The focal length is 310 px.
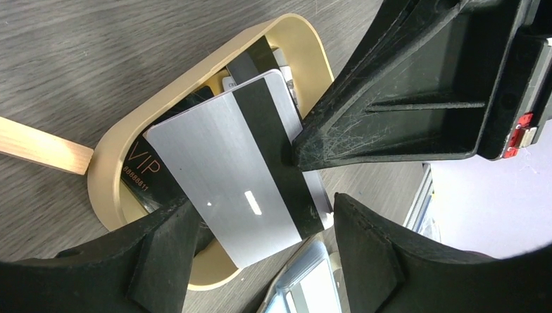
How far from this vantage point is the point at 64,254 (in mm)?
69

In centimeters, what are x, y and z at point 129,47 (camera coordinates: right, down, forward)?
(-8.1, -6.0, 16.5)

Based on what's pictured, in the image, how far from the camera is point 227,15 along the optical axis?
0.713 feet

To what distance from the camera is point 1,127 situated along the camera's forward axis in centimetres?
10.8

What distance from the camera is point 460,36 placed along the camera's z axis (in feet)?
0.39

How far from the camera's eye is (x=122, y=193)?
15.6cm

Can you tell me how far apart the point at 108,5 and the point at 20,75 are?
0.06 meters

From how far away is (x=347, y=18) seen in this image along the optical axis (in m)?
0.35

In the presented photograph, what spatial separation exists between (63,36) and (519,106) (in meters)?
0.20

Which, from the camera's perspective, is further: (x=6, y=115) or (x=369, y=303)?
(x=6, y=115)

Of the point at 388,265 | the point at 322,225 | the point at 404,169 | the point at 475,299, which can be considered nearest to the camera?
the point at 475,299

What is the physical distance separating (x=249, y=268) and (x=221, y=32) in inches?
7.12

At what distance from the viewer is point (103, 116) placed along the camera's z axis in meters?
0.16

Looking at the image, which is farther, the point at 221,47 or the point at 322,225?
the point at 221,47

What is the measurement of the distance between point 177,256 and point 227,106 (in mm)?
57

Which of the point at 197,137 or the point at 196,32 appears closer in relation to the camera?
the point at 197,137

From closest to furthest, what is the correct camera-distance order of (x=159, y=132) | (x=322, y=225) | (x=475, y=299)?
(x=475, y=299), (x=159, y=132), (x=322, y=225)

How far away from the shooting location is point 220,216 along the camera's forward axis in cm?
13.1

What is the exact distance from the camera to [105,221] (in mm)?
139

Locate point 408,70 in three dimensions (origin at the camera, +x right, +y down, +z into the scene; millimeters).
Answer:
(52, -33, 119)

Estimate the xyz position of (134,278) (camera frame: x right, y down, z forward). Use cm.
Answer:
(-3.6, 3.1, 7.5)

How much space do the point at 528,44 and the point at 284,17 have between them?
132 millimetres

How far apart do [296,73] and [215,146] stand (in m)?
0.16
